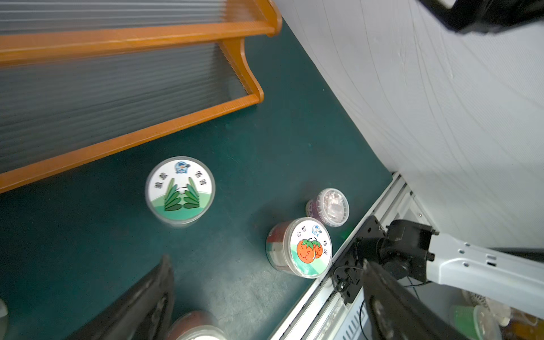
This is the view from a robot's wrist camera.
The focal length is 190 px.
Figure out the length of the container at (299, 247). In mm, please. Tell me briefly.
Answer: About 112 mm, I think.
